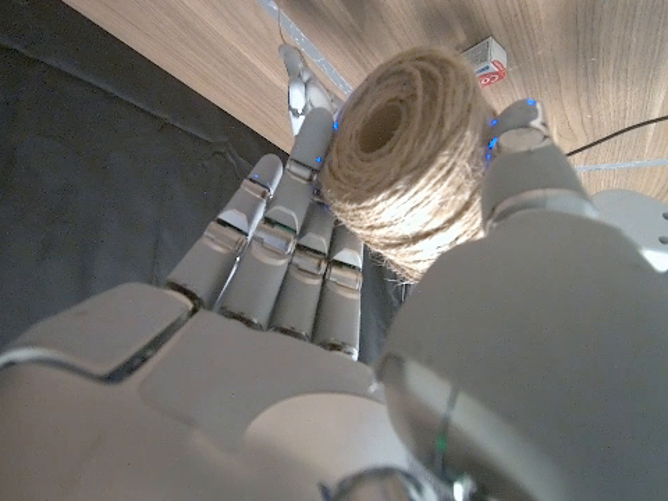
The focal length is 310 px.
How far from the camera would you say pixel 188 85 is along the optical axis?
555mm

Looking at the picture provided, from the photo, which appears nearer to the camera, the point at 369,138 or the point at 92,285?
the point at 369,138

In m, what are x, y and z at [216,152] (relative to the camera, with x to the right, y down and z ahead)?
(-0.233, -0.177, 0.593)

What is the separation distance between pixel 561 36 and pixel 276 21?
0.327 m

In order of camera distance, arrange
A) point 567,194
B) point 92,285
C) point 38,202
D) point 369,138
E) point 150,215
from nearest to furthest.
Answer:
1. point 567,194
2. point 369,138
3. point 38,202
4. point 92,285
5. point 150,215

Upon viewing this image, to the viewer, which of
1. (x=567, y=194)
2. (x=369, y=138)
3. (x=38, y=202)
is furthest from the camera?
(x=38, y=202)

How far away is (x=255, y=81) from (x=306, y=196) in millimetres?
476

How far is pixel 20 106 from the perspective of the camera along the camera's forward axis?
38.4 centimetres

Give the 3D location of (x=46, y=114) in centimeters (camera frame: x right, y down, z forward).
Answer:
(-40.3, -17.6, 40.3)

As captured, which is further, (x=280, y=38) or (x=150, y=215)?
(x=150, y=215)

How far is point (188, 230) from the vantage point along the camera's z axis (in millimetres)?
554

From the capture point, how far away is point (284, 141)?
0.700 metres

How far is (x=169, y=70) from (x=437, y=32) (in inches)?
17.00

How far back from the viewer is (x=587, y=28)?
355mm

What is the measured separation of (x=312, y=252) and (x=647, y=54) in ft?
1.548

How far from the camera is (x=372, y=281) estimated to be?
102.9 cm

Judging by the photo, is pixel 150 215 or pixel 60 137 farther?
pixel 150 215

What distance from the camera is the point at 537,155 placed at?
8.4 centimetres

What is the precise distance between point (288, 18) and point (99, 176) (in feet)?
1.149

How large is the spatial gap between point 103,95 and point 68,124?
0.067 metres

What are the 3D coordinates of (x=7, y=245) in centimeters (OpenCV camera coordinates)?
(-43.9, -0.6, 37.8)

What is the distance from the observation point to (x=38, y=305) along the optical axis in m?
0.402

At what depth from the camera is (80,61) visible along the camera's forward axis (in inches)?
16.94
